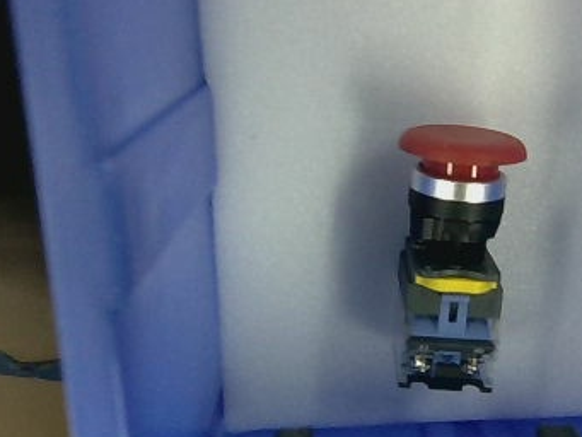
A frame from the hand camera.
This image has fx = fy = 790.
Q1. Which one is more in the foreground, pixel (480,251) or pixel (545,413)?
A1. Pixel (480,251).

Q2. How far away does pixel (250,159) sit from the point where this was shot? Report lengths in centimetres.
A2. About 26.0 cm.

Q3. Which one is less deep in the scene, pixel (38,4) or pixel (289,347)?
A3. Pixel (38,4).

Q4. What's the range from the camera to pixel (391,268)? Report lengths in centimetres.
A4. About 26.9 cm.

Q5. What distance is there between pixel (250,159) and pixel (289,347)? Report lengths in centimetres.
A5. About 6.8 cm.

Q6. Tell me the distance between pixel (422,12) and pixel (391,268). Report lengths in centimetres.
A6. About 8.6 cm.

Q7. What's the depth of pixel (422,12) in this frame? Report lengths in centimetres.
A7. About 24.5 cm.

